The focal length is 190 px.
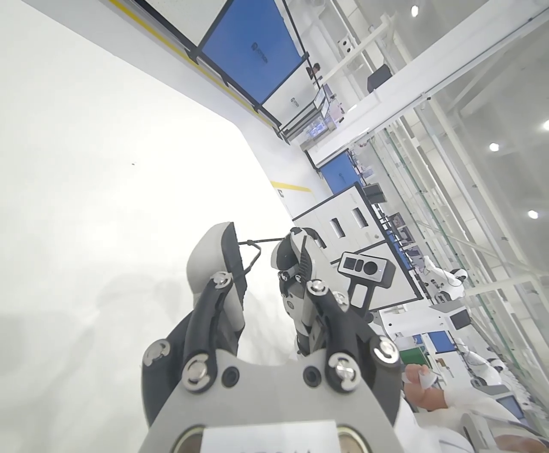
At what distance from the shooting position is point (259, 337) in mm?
303

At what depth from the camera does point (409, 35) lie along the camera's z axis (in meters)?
2.96

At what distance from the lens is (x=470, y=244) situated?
12.057 feet

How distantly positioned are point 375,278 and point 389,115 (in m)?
3.36

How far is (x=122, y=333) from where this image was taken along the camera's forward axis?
16.9 cm

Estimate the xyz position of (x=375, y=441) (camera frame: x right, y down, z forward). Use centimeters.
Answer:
(2.6, 5.1, 4.5)

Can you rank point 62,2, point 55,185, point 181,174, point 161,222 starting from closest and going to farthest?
point 55,185 < point 161,222 < point 181,174 < point 62,2

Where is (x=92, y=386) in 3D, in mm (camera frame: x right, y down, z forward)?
(-129, 118, 142)

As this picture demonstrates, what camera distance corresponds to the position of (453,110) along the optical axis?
3112 mm

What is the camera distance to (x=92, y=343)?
15.1cm

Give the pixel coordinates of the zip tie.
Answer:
[264,239]

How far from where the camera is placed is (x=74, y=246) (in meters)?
0.16

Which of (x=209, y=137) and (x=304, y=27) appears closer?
(x=209, y=137)

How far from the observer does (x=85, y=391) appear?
138 mm

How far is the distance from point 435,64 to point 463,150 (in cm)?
172.0

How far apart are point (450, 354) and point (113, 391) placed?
348.0 centimetres

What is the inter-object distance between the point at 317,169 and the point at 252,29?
8.060ft

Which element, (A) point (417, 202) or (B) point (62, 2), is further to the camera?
(A) point (417, 202)
